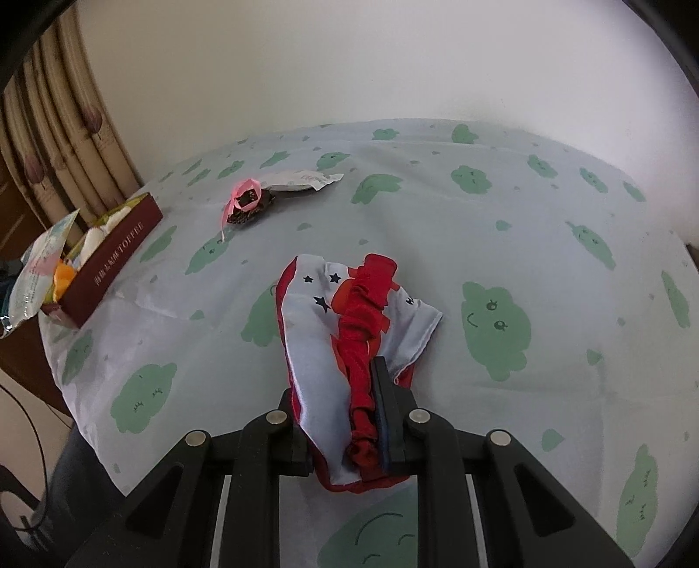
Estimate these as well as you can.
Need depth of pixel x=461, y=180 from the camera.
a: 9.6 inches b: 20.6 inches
a
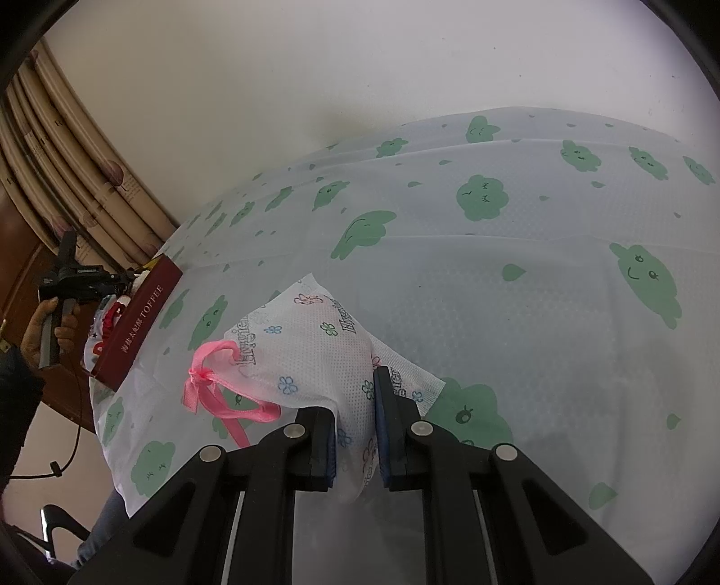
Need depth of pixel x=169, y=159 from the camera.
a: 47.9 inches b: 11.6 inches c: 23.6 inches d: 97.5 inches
c
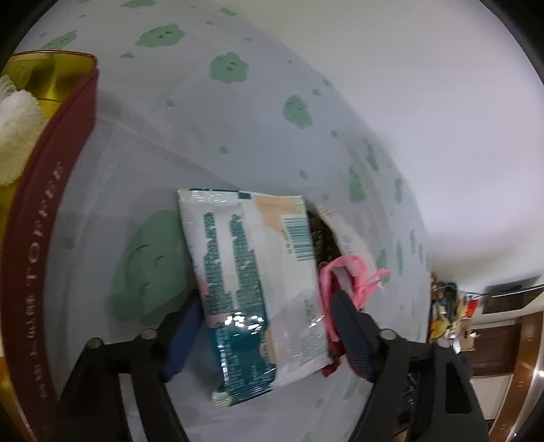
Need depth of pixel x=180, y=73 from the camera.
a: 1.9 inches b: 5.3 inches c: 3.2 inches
b
